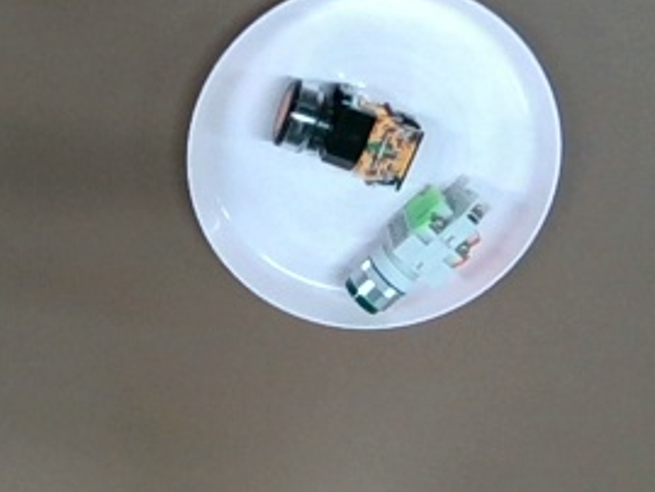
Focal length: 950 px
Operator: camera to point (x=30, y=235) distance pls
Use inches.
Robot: 19.6 inches or so.
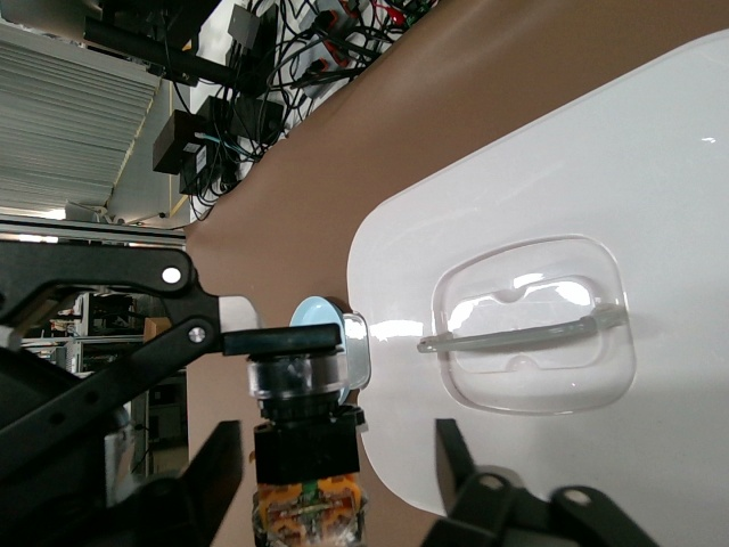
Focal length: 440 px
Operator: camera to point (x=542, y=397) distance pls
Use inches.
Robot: 9.7 inches or so.
